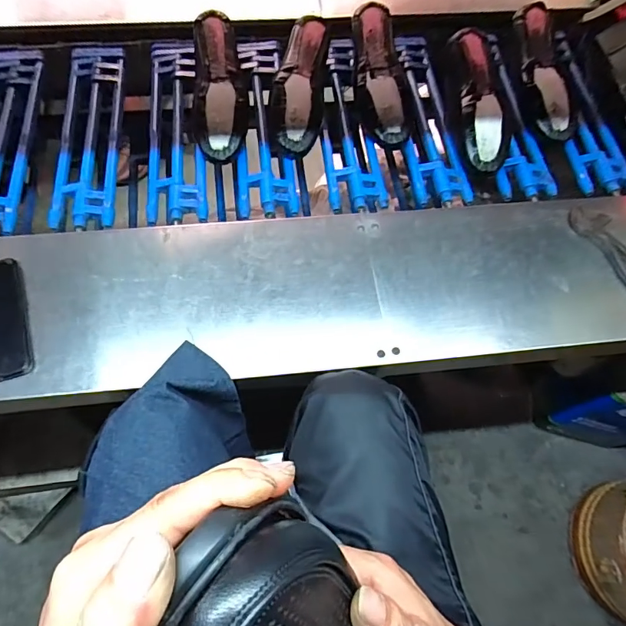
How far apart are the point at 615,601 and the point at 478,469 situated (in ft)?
1.348

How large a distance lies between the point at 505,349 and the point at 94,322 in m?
0.538

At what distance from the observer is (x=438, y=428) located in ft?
4.768

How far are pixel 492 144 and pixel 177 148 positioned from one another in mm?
522

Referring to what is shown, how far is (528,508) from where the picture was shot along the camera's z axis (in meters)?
1.209

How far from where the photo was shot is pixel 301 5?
0.865 meters

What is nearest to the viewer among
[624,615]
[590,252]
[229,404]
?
[229,404]

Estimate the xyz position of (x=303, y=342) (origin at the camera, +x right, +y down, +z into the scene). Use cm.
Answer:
(-1.2, 3.9, 55.8)

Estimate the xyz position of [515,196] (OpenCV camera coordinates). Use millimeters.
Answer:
(341, -196, 748)

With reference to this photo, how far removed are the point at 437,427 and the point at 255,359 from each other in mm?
1082

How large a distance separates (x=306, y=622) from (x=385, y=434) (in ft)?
0.966

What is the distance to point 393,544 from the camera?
422mm

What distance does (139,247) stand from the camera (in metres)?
0.605

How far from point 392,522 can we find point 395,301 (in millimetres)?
275

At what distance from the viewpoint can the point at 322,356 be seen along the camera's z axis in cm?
55.4

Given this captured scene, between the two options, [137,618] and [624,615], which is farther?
[624,615]

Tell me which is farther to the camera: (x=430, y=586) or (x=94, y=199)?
(x=94, y=199)

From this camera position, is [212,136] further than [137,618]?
Yes

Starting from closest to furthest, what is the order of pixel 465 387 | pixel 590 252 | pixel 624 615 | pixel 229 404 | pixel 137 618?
pixel 137 618 < pixel 229 404 < pixel 590 252 < pixel 624 615 < pixel 465 387

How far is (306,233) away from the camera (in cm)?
62.8

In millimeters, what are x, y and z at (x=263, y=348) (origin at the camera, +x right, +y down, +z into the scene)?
(-63, 45, 551)

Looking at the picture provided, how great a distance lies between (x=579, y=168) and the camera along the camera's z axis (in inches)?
30.59

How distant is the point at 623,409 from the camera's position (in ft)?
3.438
